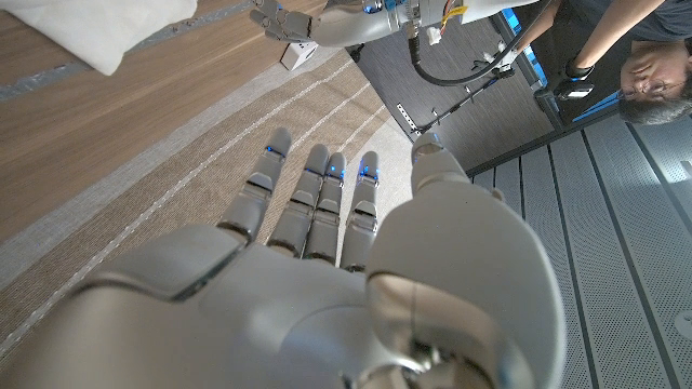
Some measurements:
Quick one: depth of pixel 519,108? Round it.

1.89 meters.

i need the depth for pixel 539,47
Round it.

1.54 meters.

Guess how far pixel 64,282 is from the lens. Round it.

0.38 meters.

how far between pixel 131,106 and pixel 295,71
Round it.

0.57 meters.

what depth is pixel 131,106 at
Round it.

0.38 meters.

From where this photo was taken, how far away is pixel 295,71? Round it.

0.84 meters.

